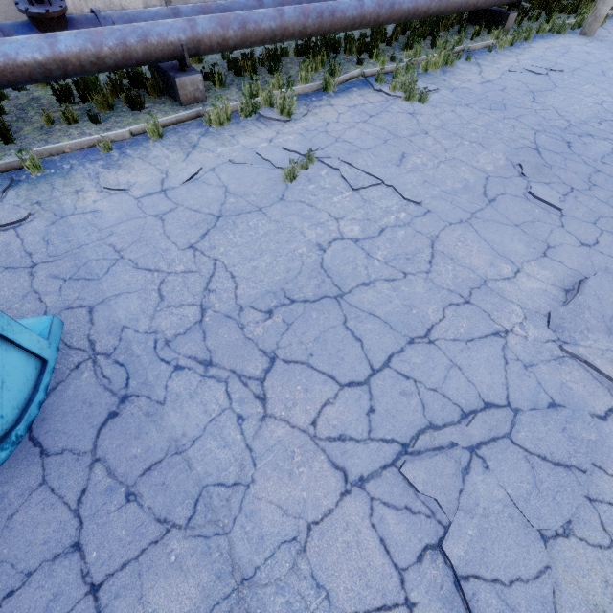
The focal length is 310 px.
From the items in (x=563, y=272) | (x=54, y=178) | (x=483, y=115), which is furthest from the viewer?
(x=483, y=115)

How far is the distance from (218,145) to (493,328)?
536 centimetres

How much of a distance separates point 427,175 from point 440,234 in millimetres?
1536

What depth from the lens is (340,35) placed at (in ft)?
33.1

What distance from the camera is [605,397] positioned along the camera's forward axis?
308 centimetres

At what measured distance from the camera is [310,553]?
7.39 feet

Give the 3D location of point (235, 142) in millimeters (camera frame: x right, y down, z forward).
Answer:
(-1328, -3057, 5703)

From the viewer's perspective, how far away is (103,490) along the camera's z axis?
242cm

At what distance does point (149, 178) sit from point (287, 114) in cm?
321

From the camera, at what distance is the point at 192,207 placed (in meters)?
4.53

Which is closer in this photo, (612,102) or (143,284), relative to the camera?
(143,284)

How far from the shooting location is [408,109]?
6922 millimetres

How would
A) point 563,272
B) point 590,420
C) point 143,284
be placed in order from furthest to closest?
point 563,272
point 143,284
point 590,420

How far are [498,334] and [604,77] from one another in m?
11.0

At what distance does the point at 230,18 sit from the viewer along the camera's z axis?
239 inches

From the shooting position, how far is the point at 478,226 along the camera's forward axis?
4.58 metres

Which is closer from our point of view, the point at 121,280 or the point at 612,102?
the point at 121,280

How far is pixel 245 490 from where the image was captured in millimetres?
2463

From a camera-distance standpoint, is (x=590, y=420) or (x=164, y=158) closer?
(x=590, y=420)

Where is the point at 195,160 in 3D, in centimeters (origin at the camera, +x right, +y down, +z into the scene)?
(-190, -251, 528)

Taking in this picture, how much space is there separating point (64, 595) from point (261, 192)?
475 centimetres

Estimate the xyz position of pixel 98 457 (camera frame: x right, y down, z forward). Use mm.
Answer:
(-1735, 1256, 2553)

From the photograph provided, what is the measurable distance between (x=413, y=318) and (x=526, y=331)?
4.23ft
